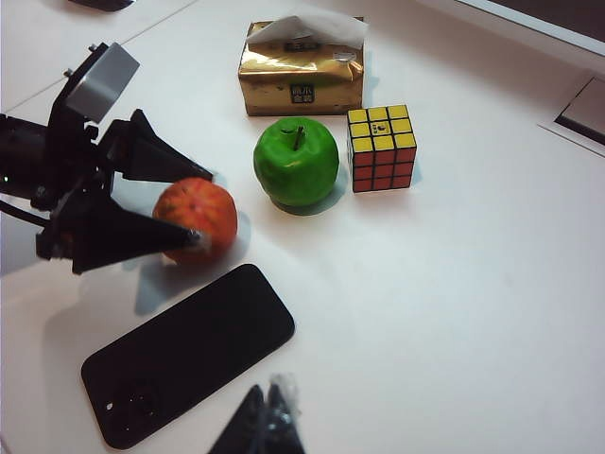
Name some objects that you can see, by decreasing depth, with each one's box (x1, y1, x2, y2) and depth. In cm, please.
1. gold tissue pack: [238, 38, 364, 115]; 45.4 cm
2. rubik's cube: [348, 105, 417, 192]; 38.6 cm
3. green apple: [253, 117, 338, 206]; 37.2 cm
4. black smartphone: [81, 264, 294, 449]; 33.6 cm

